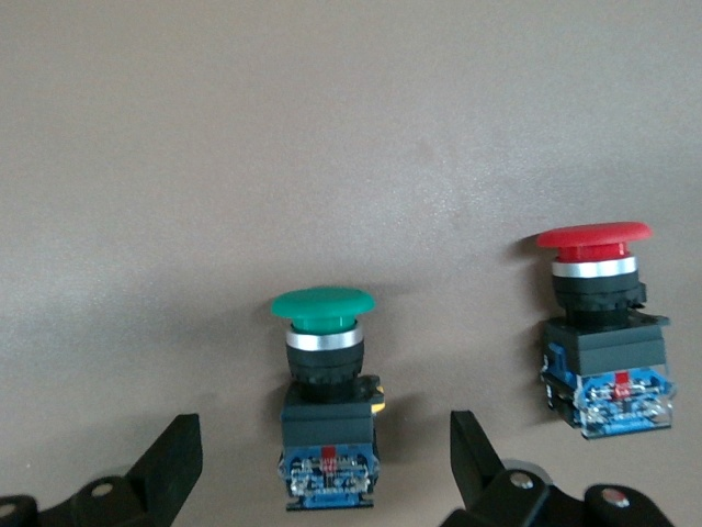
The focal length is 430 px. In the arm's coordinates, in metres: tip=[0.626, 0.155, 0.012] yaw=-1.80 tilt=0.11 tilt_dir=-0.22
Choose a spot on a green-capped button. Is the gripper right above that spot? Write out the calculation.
Green-capped button: pixel (324, 385)
Where the gripper would land: (325, 419)
Gap right in the image ≈ 0.000 m
Gap up in the image ≈ 0.016 m
Image right, in the arm's axes = (cos(yaw), sin(yaw)) = (cos(-1.80), sin(-1.80)) = (-0.227, -0.974)
Image up, in the arm's axes = (-sin(yaw), cos(yaw)) = (0.974, -0.227)
Move = gap right × image right + gap up × image up = 0.000 × (-0.227, -0.974) + 0.016 × (0.974, -0.227) = (0.016, -0.004) m
Goal = tip + move = (0.626, 0.155) + (0.016, -0.004) = (0.642, 0.151) m
Length of the move = √(0.016² + (-0.004)²) = 0.016 m
Lined up (within 0.02 m)? 0.016 < 0.02, so yes
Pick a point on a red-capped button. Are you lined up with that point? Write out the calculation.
Red-capped button: pixel (597, 328)
Where the gripper would land: (325, 419)
Gap right in the image ≈ 0.102 m
Gap up in the image ≈ 0.035 m
Image right, in the arm's axes = (cos(yaw), sin(yaw)) = (cos(-1.80), sin(-1.80)) = (-0.227, -0.974)
Image up, in the arm's axes = (-sin(yaw), cos(yaw)) = (0.974, -0.227)
Move = gap right × image right + gap up × image up = 0.102 × (-0.227, -0.974) + 0.035 × (0.974, -0.227) = (0.011, -0.107) m
Goal = tip + move = (0.626, 0.155) + (0.011, -0.107) = (0.637, 0.048) m
Length of the move = √(0.011² + (-0.107)²) = 0.108 m
Lined up (within 0.02 m)? 0.108 ≥ 0.02, so no
